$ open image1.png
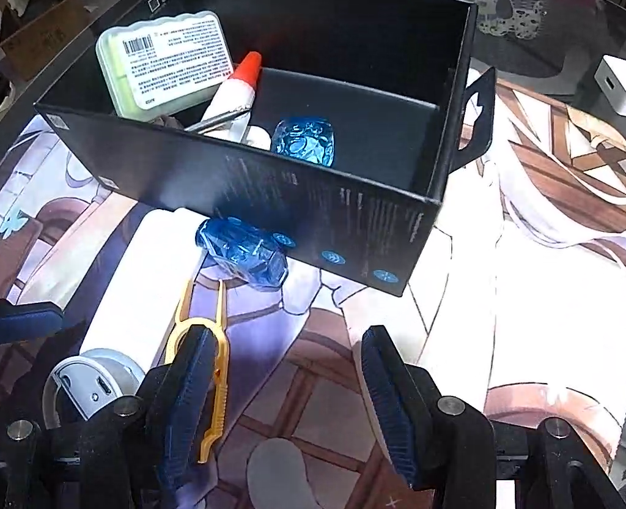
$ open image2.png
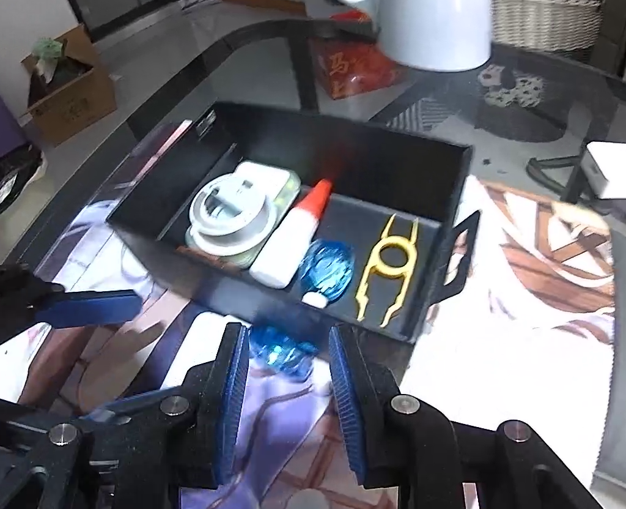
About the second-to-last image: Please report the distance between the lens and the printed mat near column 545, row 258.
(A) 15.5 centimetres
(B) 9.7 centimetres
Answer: (A) 15.5 centimetres
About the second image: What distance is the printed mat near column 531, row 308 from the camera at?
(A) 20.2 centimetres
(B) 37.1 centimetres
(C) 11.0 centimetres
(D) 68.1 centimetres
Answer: (A) 20.2 centimetres
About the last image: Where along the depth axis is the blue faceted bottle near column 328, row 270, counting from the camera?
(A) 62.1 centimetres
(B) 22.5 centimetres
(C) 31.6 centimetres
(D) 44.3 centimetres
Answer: (B) 22.5 centimetres
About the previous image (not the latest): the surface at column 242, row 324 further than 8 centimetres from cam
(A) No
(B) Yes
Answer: (B) Yes
